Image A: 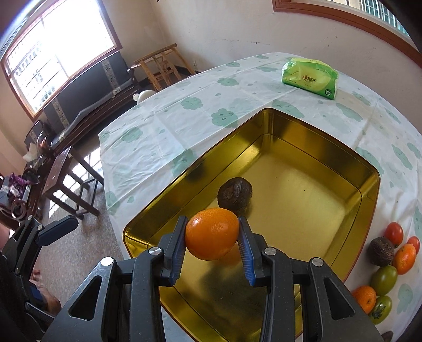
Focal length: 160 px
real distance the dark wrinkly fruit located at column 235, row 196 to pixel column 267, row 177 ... 6.0 cm
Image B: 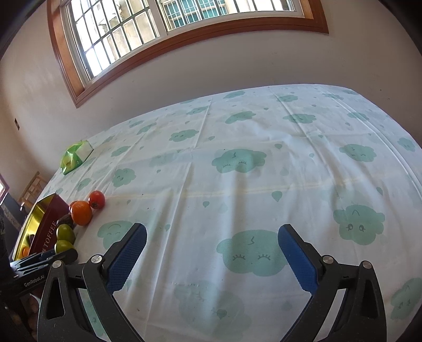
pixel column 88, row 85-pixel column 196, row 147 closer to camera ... pixel column 196, row 147
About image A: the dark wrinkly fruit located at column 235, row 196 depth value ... 15.9 cm
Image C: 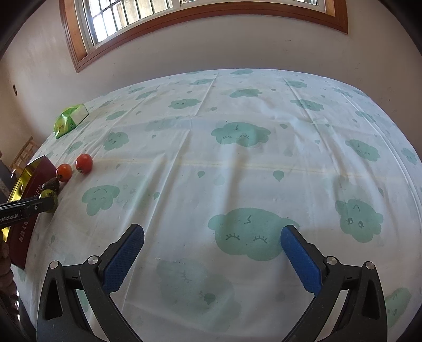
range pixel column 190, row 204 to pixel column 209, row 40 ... 71.2 cm
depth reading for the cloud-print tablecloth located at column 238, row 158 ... 17.1 cm
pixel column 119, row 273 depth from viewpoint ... 6.9 cm
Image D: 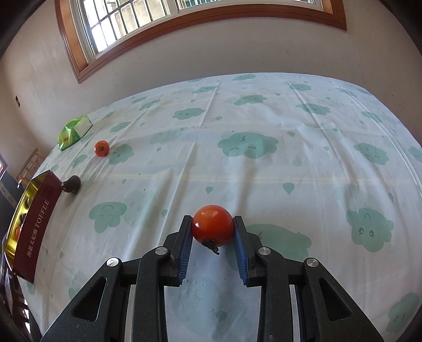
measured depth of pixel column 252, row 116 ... 23.6 cm
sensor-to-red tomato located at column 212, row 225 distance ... 10.5 cm
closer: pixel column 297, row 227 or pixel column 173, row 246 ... pixel column 173, row 246
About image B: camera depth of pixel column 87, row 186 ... 29.8 cm
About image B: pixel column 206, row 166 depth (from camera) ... 22.6 cm
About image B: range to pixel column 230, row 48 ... 52.3 cm
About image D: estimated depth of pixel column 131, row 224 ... 15.0 cm
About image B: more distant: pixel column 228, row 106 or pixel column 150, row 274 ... pixel column 228, row 106
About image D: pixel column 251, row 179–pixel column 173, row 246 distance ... 10.1 cm
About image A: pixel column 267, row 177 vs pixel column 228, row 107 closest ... pixel column 267, row 177
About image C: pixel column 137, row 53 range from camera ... 57.6 cm
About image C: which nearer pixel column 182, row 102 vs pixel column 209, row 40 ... pixel column 182, row 102
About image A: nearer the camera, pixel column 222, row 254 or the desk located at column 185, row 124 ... pixel column 222, row 254
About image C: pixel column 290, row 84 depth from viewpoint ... 30.7 cm
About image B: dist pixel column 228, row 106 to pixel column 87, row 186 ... 39.3 cm
